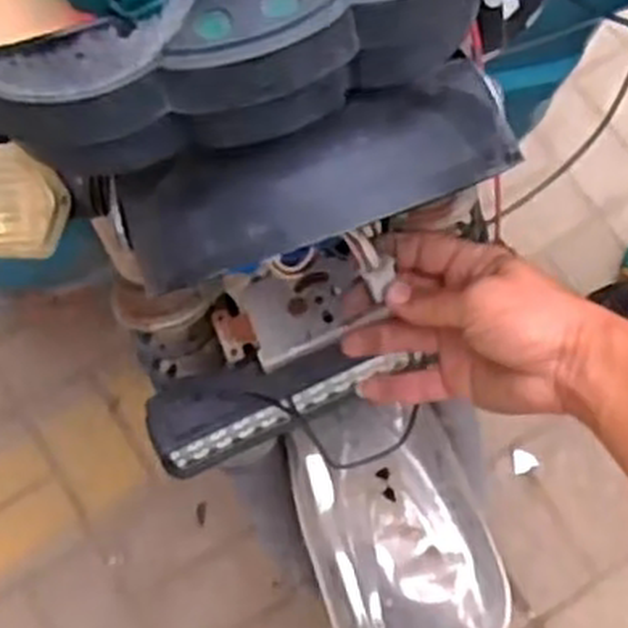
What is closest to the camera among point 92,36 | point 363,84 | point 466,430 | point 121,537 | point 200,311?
point 92,36

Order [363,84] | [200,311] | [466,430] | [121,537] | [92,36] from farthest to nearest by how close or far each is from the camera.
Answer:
[121,537] > [466,430] > [200,311] > [363,84] > [92,36]

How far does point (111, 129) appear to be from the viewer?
35.9 cm

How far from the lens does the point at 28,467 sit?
1.269 m

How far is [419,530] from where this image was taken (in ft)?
2.357

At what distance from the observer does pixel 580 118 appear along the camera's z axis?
135.3cm

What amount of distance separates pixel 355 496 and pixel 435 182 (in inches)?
14.81

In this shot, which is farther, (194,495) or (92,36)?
(194,495)

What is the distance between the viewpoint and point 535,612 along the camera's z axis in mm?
1198

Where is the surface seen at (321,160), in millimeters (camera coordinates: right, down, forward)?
(3, -60, 391)

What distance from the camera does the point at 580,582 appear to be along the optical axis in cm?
120.2

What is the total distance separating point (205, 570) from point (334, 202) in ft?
3.078

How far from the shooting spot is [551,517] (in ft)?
4.003

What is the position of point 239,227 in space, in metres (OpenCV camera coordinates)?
(-0.030, -0.034, 0.399)

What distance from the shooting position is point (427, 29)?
1.224 feet

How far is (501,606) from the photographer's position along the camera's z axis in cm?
73.6

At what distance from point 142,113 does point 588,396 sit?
9.44 inches

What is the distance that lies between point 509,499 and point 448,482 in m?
0.524

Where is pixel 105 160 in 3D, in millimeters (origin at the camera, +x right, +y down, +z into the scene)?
(-79, -58, 382)

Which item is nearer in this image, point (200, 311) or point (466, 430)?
point (200, 311)

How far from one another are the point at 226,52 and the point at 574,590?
3.364ft
